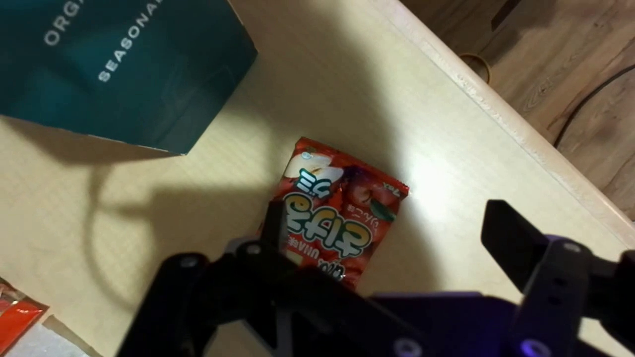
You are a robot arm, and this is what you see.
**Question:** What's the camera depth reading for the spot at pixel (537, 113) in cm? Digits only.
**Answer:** 109.4

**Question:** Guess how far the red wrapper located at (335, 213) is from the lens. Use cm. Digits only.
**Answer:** 29.1

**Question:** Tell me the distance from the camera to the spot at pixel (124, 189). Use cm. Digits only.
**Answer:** 31.5

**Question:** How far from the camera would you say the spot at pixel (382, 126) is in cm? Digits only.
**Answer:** 31.6

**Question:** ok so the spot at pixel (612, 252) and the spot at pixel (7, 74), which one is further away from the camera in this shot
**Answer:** spot at pixel (612, 252)

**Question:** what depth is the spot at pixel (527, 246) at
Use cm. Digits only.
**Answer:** 12.8

